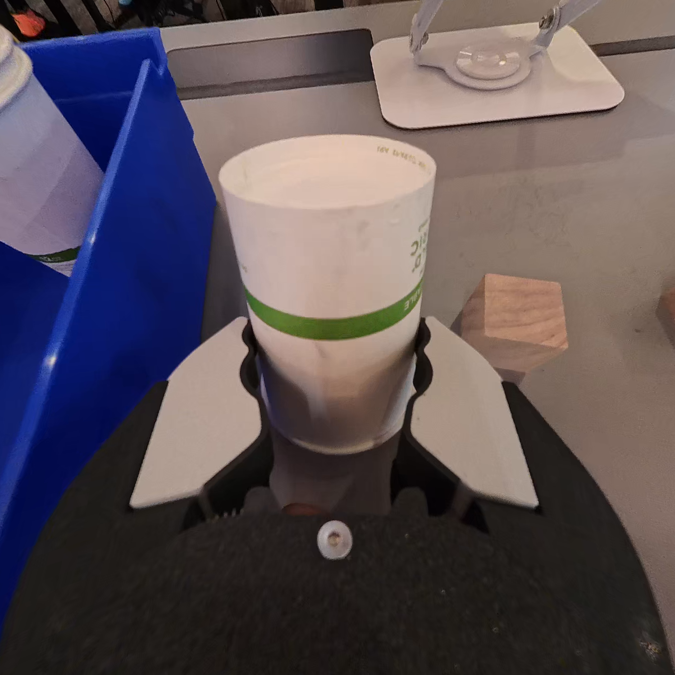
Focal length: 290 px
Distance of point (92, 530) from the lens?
Roughly 54 mm.
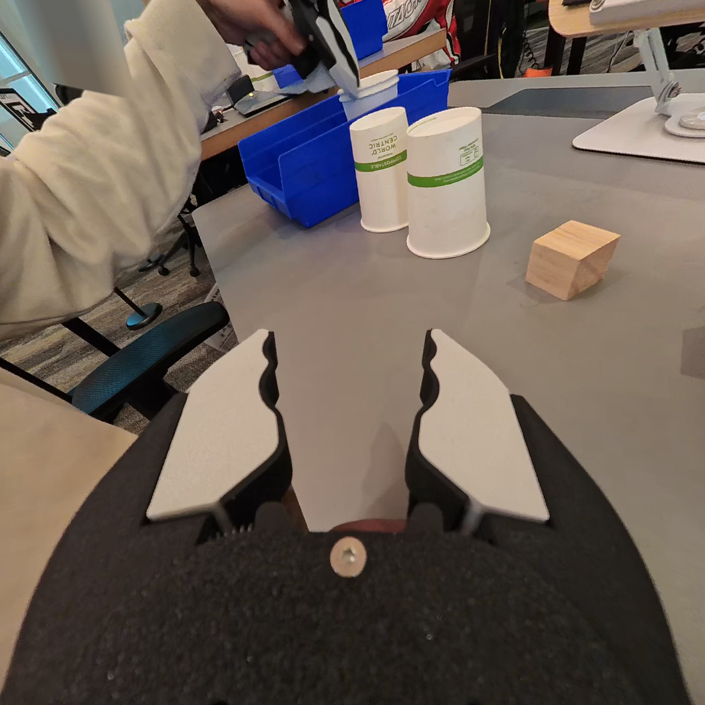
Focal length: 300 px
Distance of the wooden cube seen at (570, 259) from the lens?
Roughly 212 mm.
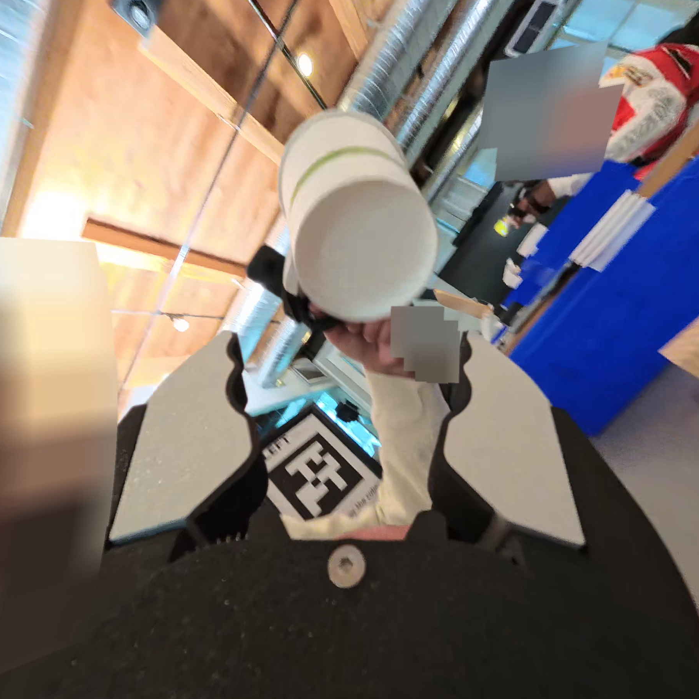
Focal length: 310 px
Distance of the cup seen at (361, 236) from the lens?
Roughly 128 mm.
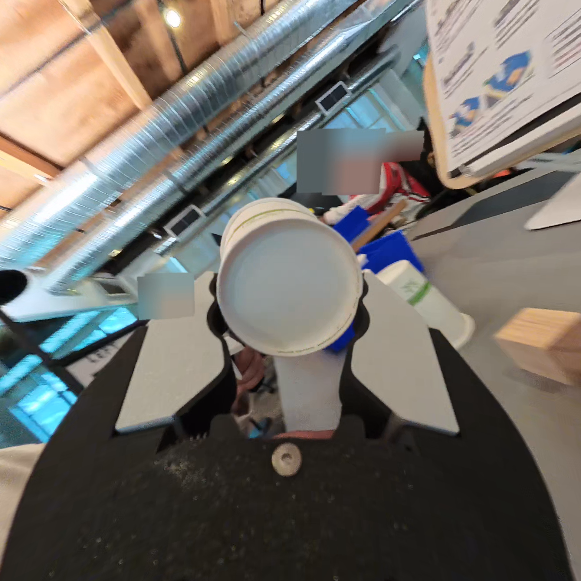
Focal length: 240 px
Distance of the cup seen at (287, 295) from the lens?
Roughly 108 mm.
